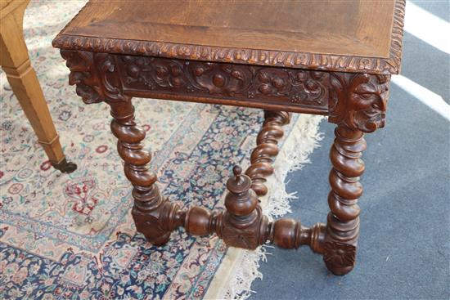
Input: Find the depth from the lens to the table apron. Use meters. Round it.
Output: 1.9 m.
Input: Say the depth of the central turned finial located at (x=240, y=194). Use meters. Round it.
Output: 2.1 m.
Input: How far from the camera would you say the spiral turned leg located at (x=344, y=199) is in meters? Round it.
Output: 2.0 m.
